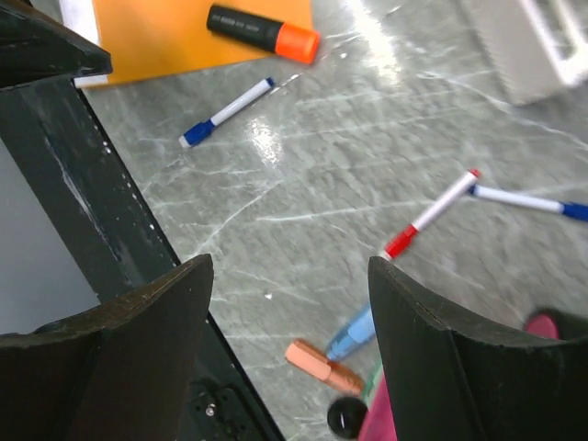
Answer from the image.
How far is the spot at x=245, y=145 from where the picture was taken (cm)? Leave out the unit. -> 35.7
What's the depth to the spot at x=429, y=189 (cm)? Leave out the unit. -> 32.5
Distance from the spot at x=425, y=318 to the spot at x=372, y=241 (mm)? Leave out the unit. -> 266
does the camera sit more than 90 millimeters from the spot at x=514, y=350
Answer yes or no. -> no
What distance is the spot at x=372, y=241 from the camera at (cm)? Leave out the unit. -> 34.5
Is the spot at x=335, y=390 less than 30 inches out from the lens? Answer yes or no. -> yes
